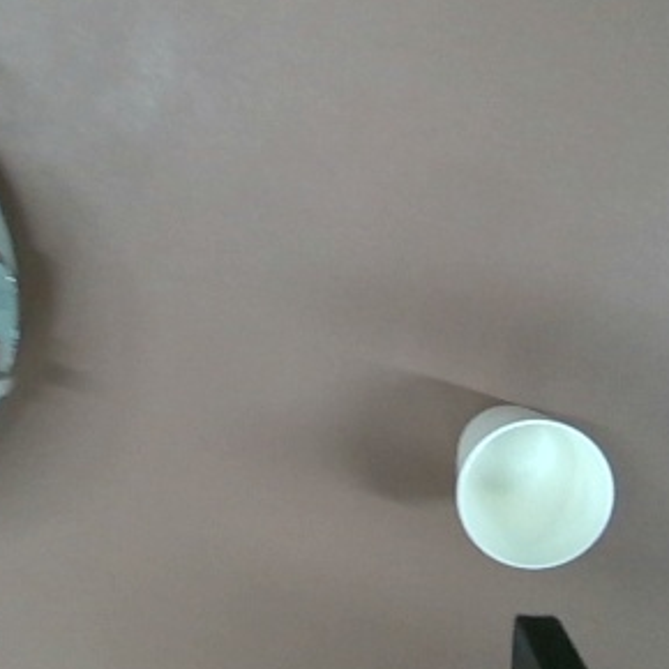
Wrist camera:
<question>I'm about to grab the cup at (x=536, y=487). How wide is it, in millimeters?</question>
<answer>76mm</answer>
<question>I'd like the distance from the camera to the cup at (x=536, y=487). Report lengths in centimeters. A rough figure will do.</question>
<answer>47cm</answer>
